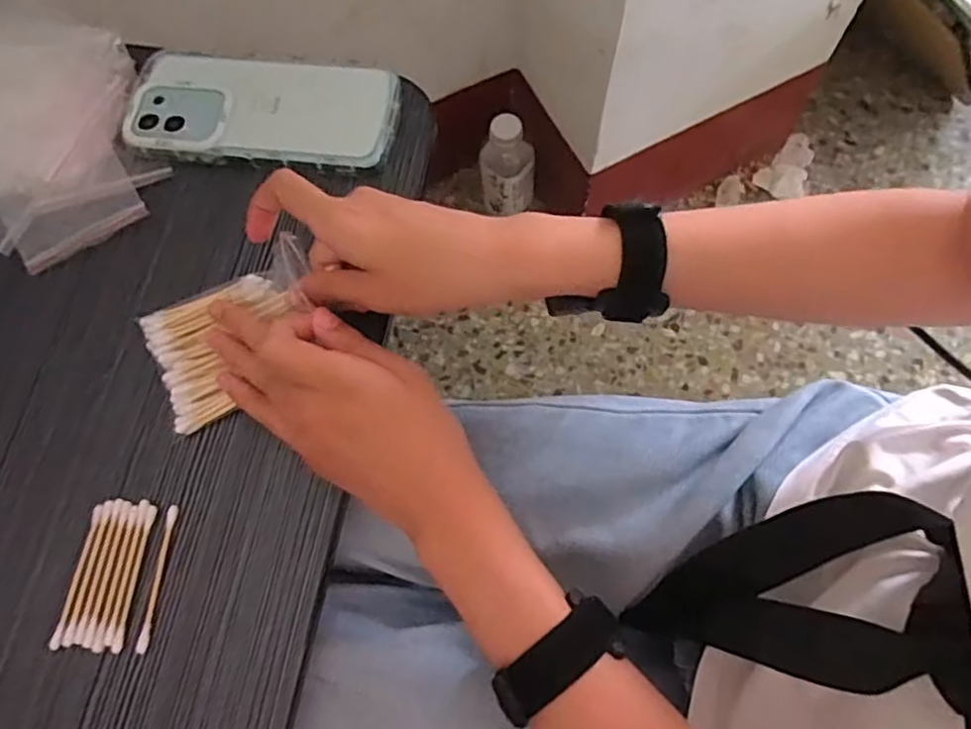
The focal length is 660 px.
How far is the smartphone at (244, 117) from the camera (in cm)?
42.0
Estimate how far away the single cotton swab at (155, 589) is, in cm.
33.4
